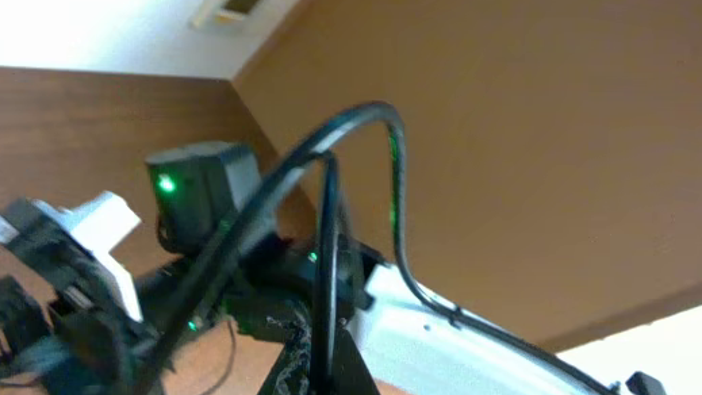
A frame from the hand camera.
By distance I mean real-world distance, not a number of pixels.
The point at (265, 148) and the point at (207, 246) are 720 millimeters apart.
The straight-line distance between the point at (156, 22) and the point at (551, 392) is 754 millimeters.
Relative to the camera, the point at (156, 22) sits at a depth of 714 millimeters.
